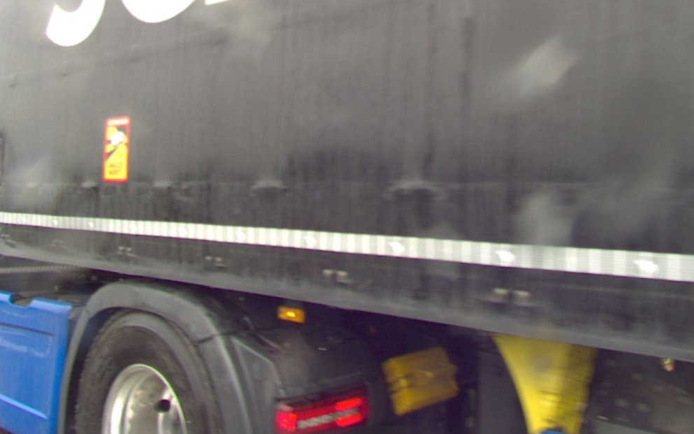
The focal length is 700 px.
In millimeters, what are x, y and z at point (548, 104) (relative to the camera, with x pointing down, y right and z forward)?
(-248, 454, 1551)

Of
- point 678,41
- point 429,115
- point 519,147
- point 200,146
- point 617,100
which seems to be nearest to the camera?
point 678,41

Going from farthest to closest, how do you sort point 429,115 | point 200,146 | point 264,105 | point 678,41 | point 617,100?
point 200,146
point 264,105
point 429,115
point 617,100
point 678,41

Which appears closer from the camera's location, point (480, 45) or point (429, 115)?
point (480, 45)

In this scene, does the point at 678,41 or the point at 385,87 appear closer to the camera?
the point at 678,41

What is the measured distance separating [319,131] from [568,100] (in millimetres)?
740

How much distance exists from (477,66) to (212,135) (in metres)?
1.08

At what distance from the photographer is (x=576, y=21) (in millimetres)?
1472

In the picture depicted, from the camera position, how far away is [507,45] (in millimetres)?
1620

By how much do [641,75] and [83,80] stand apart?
2.32 meters

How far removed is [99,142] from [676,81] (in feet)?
7.25

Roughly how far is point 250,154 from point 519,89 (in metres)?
1.00

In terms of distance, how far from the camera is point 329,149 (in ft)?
6.54

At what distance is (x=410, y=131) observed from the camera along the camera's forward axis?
1844 millimetres

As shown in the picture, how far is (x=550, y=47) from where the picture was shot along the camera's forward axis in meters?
1.53

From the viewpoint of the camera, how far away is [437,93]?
5.71ft

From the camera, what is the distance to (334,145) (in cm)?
197

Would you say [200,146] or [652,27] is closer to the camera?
[652,27]

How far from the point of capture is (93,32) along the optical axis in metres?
2.83

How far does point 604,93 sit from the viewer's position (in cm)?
147

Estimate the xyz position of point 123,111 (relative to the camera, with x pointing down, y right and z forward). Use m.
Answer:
(-0.40, -0.87, 2.71)

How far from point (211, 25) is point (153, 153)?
0.51 m

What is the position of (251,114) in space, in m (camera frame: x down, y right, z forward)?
(-0.31, -0.29, 2.13)
